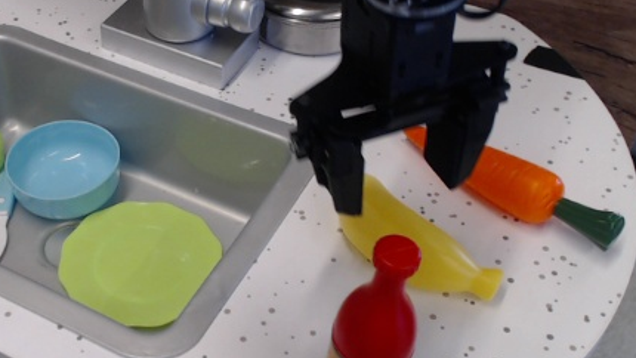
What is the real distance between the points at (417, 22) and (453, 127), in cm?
8.9
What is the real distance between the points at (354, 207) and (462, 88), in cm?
7.0
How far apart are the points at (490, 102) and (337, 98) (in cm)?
7.0
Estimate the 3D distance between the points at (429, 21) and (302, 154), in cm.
7.9
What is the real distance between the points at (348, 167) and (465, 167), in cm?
6.5
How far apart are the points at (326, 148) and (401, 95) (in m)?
0.038
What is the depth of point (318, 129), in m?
0.382
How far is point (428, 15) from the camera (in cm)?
33.2
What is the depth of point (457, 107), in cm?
39.4
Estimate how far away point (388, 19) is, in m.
0.345
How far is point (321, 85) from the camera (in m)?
0.376
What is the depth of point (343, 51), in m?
0.391
